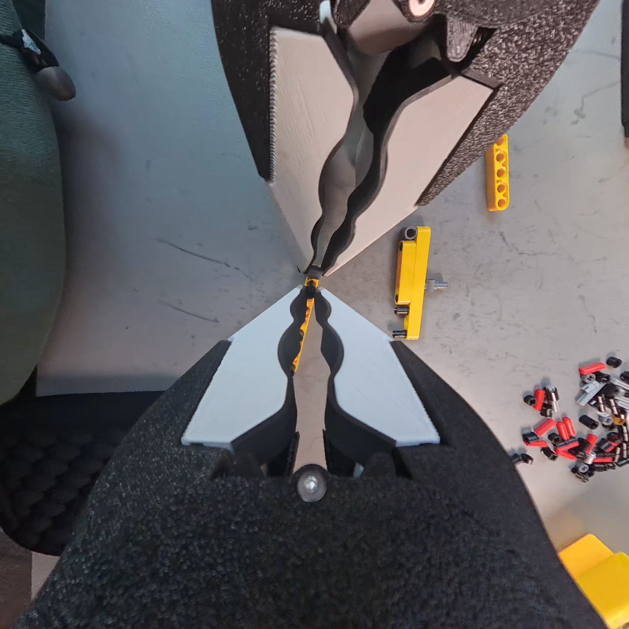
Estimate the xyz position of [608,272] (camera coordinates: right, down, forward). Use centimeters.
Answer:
(19.4, -2.8, 17.4)

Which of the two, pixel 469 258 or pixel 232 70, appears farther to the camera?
pixel 469 258

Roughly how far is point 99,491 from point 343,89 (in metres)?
0.12

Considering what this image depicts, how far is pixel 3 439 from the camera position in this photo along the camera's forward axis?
164 millimetres

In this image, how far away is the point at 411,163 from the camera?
94 millimetres

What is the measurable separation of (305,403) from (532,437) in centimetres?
17.6

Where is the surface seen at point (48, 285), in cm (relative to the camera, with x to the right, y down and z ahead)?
(-13.6, -1.5, 13.5)

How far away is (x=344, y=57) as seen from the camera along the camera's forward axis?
0.240ft

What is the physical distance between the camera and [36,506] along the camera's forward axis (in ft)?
0.58

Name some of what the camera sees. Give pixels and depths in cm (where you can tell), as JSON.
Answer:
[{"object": "grey tabletop", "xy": [510, 306], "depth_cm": 17.8}, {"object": "thin yellow holed beam", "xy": [303, 333]}, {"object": "black pin", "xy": [314, 271], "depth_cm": 15.1}]

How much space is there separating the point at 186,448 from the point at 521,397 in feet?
0.76

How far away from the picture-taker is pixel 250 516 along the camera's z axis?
0.05 metres

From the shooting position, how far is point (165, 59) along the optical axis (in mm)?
132

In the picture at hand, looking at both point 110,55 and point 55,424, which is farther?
point 55,424

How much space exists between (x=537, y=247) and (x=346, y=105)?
0.16 metres

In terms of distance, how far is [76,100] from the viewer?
13.5cm

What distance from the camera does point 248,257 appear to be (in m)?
0.16

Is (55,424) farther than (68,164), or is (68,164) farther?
(55,424)
